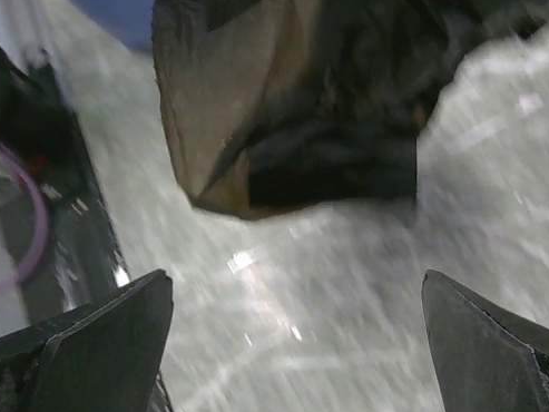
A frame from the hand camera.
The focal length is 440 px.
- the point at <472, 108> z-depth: 15.7 in
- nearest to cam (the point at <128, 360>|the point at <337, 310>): the point at <128, 360>
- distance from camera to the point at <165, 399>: 15.8 in
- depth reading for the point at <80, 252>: 18.8 in
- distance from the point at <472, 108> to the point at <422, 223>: 4.8 in
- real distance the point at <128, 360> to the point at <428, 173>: 13.3 in
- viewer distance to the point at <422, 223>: 15.0 in
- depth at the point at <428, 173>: 15.5 in
